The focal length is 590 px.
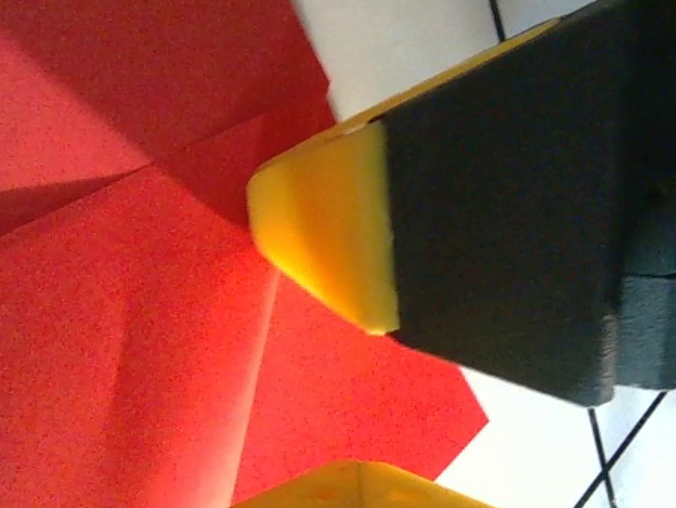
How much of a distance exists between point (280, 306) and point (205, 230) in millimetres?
23

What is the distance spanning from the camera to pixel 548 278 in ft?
0.27

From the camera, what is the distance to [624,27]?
2.76 inches

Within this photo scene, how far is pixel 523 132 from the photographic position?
0.08 meters

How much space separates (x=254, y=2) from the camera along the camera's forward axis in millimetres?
117

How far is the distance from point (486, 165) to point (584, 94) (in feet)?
0.05

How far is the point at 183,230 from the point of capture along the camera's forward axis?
108 mm

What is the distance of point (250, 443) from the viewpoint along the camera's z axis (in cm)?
11.7

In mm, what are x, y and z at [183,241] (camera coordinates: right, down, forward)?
(-28, -2, 108)

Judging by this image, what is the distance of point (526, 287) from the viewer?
0.272 ft

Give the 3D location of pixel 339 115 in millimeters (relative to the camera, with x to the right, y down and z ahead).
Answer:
(0, -30, 131)

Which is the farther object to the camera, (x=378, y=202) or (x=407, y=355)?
(x=407, y=355)

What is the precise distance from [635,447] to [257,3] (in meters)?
0.21

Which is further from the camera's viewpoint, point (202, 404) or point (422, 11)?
point (422, 11)

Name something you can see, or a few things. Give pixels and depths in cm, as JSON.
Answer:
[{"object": "sheet", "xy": [48, 366], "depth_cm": 9.4}]

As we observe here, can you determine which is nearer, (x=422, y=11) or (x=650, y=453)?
(x=422, y=11)

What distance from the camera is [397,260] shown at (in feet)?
0.29

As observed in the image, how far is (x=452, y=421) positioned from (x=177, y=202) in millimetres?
94
